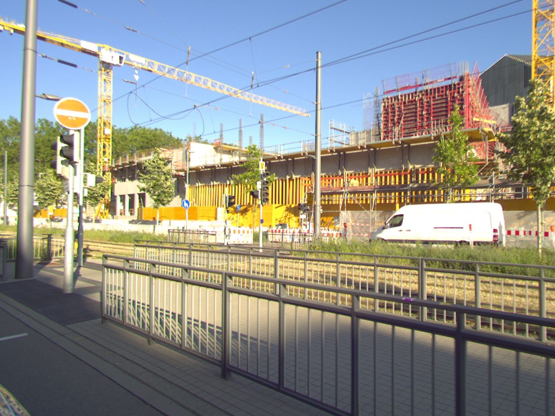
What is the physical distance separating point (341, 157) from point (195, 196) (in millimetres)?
23655

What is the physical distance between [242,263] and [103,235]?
64.7ft

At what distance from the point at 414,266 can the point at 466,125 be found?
18944 mm

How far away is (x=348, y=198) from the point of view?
33.6m

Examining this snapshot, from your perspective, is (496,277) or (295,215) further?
(295,215)

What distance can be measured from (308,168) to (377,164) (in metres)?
7.51

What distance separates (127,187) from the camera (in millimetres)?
67698

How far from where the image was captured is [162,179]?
27.6 m

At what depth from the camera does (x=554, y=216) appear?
20788 millimetres

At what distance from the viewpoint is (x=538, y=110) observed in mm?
11399

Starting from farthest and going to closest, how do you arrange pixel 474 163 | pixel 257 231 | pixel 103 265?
pixel 257 231 → pixel 474 163 → pixel 103 265

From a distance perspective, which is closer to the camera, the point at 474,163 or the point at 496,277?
the point at 496,277

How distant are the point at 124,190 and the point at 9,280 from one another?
2508 inches

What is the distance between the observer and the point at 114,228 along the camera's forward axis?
30954mm

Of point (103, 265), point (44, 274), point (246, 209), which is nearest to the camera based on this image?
point (44, 274)

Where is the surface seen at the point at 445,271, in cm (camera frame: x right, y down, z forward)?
(500, 184, 1104)

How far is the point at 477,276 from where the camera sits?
10.1 meters

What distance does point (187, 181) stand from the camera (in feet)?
166

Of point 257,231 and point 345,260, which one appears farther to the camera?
point 257,231

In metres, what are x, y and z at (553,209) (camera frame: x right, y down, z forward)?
(15.87, 0.08, 20.79)

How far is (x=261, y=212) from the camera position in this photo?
3543 centimetres

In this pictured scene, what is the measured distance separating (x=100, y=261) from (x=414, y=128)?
74.8ft

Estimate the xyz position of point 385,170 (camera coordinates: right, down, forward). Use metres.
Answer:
(9.23, -3.14, 31.94)
